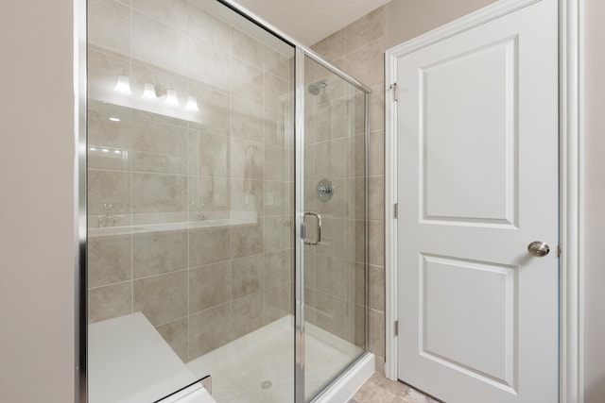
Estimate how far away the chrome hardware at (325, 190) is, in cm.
153.6
